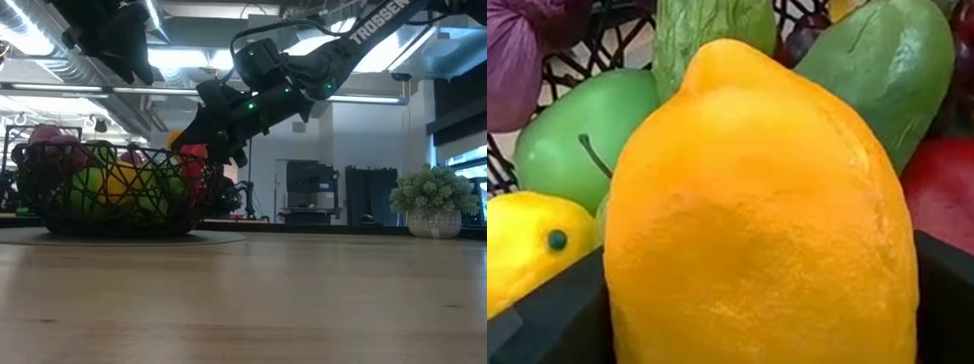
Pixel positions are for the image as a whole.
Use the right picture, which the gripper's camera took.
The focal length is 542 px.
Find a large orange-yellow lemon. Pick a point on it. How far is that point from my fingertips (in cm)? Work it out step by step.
Where the fingertips would meet: pixel (778, 263), depth ≈ 10.9 cm
Large orange-yellow lemon: pixel (760, 254), depth ≈ 7.6 cm
Forward = object depth − fingertip depth = 7.6 − 10.9 = -3.3 cm
Right of the fingertips ≈ -0.6 cm
Down from the fingertips ≈ -0.7 cm
Distance = √(forward² + right² + down²) = √((-3.3)² + (-0.6)² + (-0.7)²) = 3.4 cm
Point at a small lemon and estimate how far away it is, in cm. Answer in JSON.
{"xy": [526, 254], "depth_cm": 17.0}
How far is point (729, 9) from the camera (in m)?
0.180
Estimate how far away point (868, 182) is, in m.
0.081
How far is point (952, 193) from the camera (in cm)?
14.3
